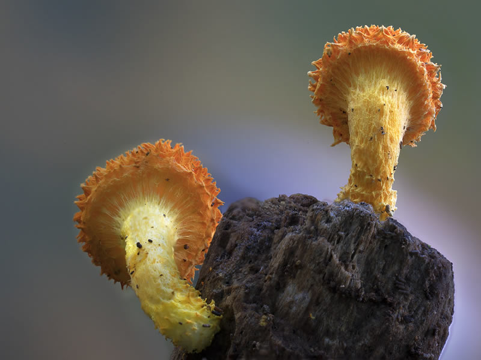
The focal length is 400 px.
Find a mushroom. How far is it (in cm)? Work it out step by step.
Position in the image: (154, 234)
Endpoints: (129, 152), (190, 351)
Size in the image = sqrt((190 - 129)^2 + (351 - 152)^2) = 208 px
Real size ≈ 3.7 cm
Distance = focal length * real size / size in the image = 400 * 3.7 / 208 = 7.1 cm
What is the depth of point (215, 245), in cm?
7.6
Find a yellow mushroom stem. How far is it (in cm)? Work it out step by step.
Position in the image: (164, 276)
Endpoints: (131, 203), (196, 351)
Size in the image = sqrt((196 - 131)^2 + (351 - 203)^2) = 162 px
Real size ≈ 2.5 cm
Distance = focal length * real size / size in the image = 400 * 2.5 / 162 = 6.2 cm
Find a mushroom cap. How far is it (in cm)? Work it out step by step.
Position in the image: (155, 186)
Endpoints: (76, 225), (216, 187)
Size in the image = sqrt((216 - 76)^2 + (225 - 187)^2) = 145 px
Real size ≈ 2.6 cm
Distance = focal length * real size / size in the image = 400 * 2.6 / 145 = 7.2 cm
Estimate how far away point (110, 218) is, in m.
0.073
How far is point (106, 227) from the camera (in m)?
0.073
